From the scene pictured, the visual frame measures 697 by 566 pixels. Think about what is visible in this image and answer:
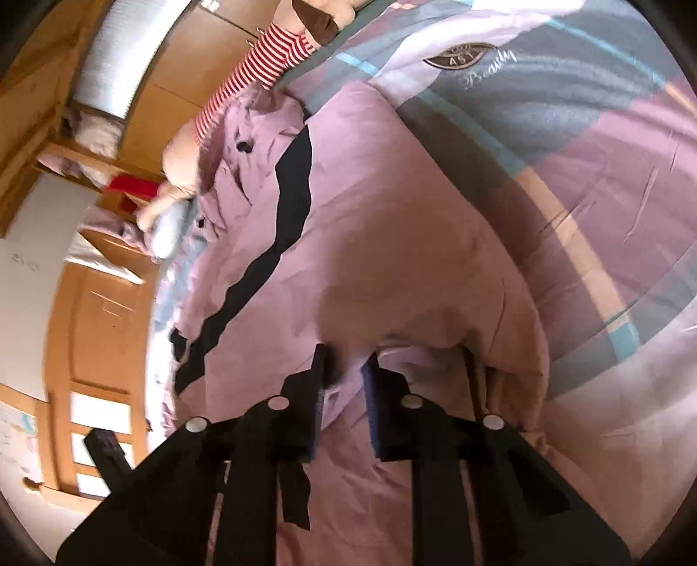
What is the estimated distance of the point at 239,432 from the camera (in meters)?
0.06

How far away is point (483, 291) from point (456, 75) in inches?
8.34

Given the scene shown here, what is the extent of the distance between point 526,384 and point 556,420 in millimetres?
35

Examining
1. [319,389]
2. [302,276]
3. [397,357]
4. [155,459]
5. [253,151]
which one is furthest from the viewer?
[253,151]

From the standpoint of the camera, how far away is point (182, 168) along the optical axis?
2.613ft

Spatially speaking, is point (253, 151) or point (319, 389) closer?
point (319, 389)

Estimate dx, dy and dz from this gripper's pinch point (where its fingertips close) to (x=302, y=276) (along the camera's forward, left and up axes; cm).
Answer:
(0.7, 2.3, 4.0)

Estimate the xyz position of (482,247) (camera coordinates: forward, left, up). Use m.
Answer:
(0.104, -0.059, 0.016)

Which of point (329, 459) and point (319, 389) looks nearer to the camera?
point (319, 389)

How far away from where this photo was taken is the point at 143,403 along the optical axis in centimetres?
66.1

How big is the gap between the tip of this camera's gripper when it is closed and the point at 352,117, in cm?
16.5

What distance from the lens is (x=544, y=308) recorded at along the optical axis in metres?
0.11

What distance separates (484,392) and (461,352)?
0.02 metres

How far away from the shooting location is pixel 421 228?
0.12m

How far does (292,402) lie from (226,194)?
1.133 ft

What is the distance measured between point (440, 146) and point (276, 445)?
206 mm

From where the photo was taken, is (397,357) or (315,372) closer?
(315,372)

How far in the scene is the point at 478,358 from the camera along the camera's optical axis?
3.90 inches

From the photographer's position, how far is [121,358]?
2.198 ft

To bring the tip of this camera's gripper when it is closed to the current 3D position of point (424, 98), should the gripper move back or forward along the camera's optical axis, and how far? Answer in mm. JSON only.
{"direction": "forward", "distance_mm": 67}

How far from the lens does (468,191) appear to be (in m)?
0.15

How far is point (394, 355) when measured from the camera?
0.372 ft

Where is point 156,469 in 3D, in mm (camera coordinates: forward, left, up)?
(43, 49, -48)

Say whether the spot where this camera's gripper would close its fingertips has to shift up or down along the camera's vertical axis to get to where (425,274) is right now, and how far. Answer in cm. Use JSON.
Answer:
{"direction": "up", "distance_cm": 4.0}

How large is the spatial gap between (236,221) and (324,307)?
27.9 centimetres

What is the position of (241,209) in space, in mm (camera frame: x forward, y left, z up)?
(330, 139, 100)

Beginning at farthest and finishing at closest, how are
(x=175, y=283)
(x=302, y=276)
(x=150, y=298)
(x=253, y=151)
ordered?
(x=150, y=298)
(x=175, y=283)
(x=253, y=151)
(x=302, y=276)
